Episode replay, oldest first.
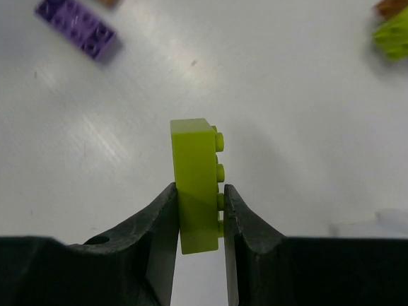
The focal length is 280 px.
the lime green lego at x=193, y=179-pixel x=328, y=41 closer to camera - The lime green lego at x=193, y=179.
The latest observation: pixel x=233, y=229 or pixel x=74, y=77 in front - Pixel x=233, y=229.
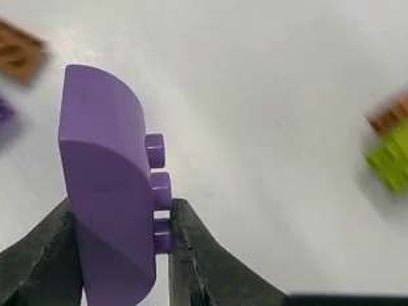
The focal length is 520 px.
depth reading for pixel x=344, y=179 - 34 cm.
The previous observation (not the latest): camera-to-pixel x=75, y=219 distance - 25 cm.
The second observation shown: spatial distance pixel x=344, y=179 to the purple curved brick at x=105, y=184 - 25 cm.
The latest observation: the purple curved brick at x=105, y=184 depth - 12 cm.
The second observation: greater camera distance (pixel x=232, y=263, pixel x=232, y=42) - Pixel x=232, y=42.
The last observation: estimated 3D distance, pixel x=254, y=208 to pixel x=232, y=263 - 23 cm.
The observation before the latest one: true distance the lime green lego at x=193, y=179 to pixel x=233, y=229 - 5 cm.
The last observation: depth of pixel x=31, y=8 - 34 cm.
